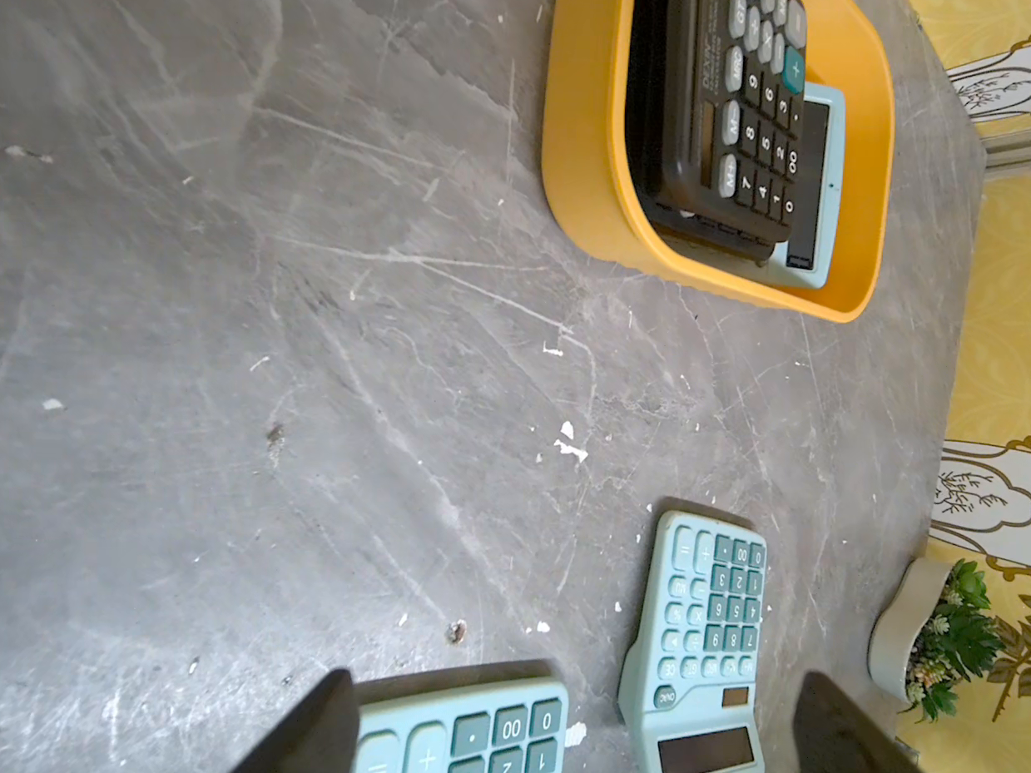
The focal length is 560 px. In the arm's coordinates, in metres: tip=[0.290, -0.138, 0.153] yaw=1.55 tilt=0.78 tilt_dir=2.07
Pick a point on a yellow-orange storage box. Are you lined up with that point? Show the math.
Yellow-orange storage box: pixel (585, 161)
Going straight down, the gripper lands at: (307, 500)
Error right in the image ≈ 0.098 m
Error up in the image ≈ 0.120 m
Image right, in the arm's axes = (cos(yaw), sin(yaw)) = (cos(1.55), sin(1.55)) = (0.021, 1.000)
Image up, in the arm's axes = (-sin(yaw), cos(yaw)) = (-1.000, 0.021)
Move = error right * image right + error up * image up = 0.098 * (0.021, 1.000) + 0.120 * (-1.000, 0.021) = (-0.118, 0.101) m
New position = tip + move = (0.290, -0.138) + (-0.118, 0.101) = (0.172, -0.037) m
Length of the move = sqrt((-0.118)^2 + 0.101^2) = 0.155 m
Lined up (within 0.02 m)? 0.155 >= 0.02, so no
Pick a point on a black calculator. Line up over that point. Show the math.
Black calculator: pixel (731, 101)
Going straight down, the gripper lands at: (307, 500)
Error right in the image ≈ 0.162 m
Error up in the image ≈ 0.150 m
Image right, in the arm's axes = (cos(yaw), sin(yaw)) = (cos(1.55), sin(1.55)) = (0.021, 1.000)
Image up, in the arm's axes = (-sin(yaw), cos(yaw)) = (-1.000, 0.021)
Move = error right * image right + error up * image up = 0.162 * (0.021, 1.000) + 0.150 * (-1.000, 0.021) = (-0.147, 0.165) m
New position = tip + move = (0.290, -0.138) + (-0.147, 0.165) = (0.143, 0.027) m
Length of the move = sqrt((-0.147)^2 + 0.165^2) = 0.221 m
Lined up before moving (within 0.02 m)? 0.221 >= 0.02, so no
